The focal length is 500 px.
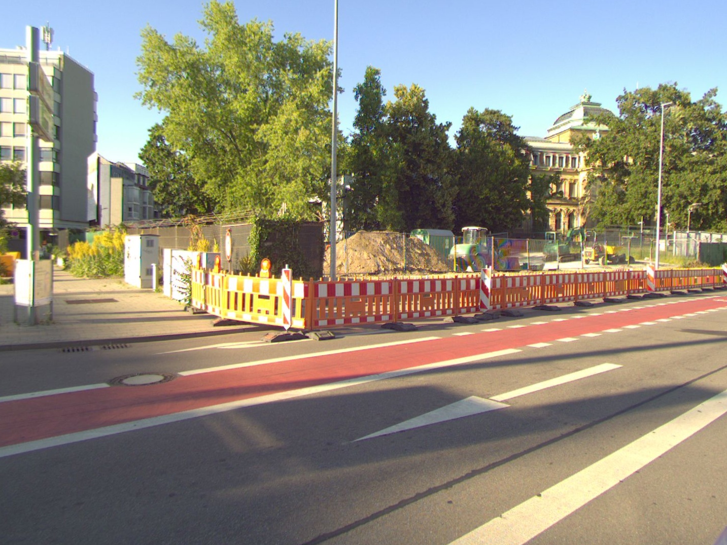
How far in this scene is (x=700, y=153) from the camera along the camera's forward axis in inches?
2392

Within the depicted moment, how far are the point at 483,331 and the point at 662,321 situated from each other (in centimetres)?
474

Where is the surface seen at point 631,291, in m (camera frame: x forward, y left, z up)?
(19.82, -10.41, -0.71)

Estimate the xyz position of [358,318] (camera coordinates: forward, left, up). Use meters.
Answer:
(10.60, 0.10, -0.91)

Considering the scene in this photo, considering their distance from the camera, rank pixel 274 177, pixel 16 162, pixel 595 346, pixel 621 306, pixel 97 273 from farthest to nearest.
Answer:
pixel 16 162, pixel 274 177, pixel 97 273, pixel 621 306, pixel 595 346

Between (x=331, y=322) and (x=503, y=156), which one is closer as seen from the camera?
(x=331, y=322)

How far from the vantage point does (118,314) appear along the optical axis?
1134 cm

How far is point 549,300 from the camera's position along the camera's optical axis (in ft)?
51.6

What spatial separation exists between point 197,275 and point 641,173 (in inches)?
2540

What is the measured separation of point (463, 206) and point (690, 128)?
37.0 m

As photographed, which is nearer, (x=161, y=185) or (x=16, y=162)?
(x=161, y=185)

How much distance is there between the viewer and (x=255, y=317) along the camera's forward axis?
10.4 meters

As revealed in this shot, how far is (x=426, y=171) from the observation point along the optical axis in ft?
167

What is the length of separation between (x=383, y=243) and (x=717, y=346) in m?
17.8

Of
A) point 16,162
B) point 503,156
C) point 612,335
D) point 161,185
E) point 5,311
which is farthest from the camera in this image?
point 16,162

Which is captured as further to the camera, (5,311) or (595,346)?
(5,311)

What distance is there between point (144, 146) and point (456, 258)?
3692 cm

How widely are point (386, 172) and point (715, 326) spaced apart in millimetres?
36191

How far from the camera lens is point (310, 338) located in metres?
9.28

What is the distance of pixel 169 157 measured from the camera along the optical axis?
4801cm

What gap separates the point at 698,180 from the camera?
57717 millimetres

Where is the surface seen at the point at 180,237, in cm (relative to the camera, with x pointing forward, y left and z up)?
(2074, 758, 141)

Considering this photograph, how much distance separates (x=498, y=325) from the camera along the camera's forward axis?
1132 cm
